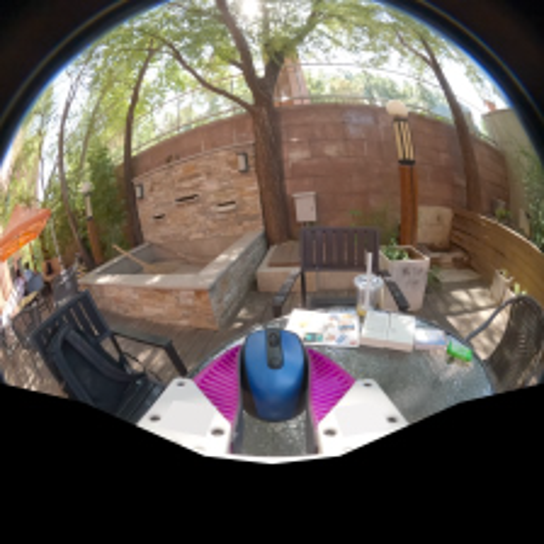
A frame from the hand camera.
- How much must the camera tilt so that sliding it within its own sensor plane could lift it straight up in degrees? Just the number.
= 23
